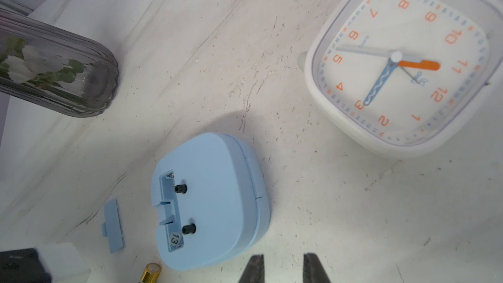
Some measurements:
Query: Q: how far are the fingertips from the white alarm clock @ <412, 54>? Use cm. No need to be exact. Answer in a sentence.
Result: The gap between the jaw tips and the white alarm clock @ <412, 54> is about 12 centimetres.
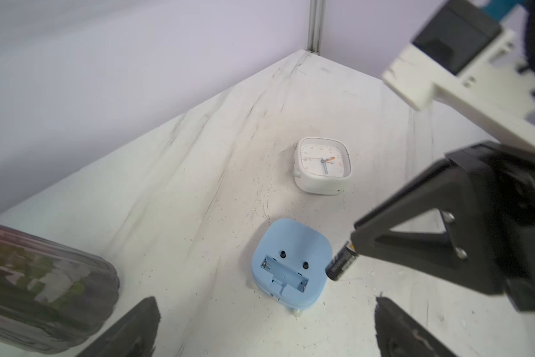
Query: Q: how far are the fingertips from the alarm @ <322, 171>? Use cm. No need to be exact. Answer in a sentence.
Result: The gap between the jaw tips and the alarm @ <322, 171> is about 28 centimetres.
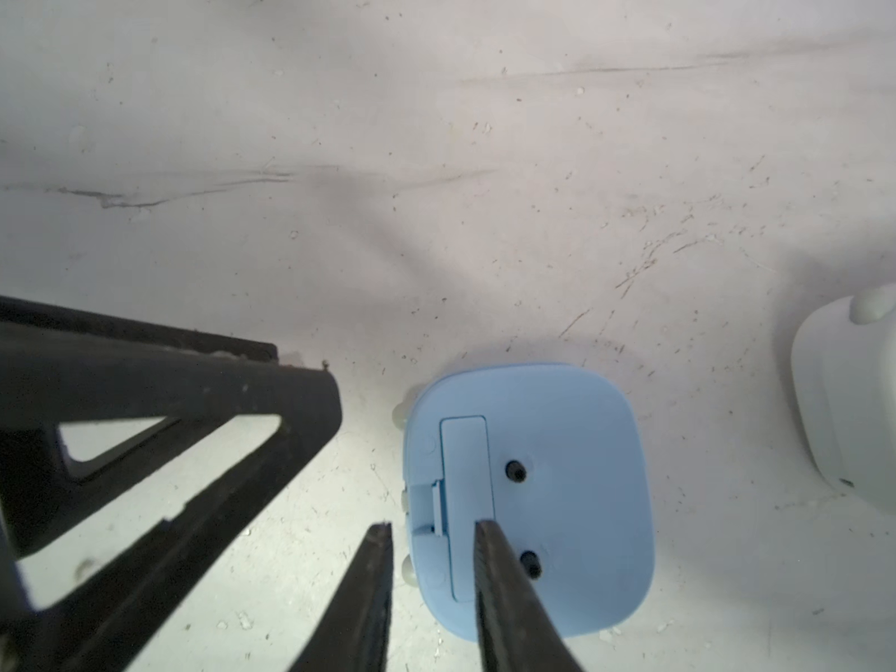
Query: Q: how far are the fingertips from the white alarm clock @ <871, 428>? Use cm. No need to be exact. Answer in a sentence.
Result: The gap between the jaw tips and the white alarm clock @ <871, 428> is about 18 centimetres.
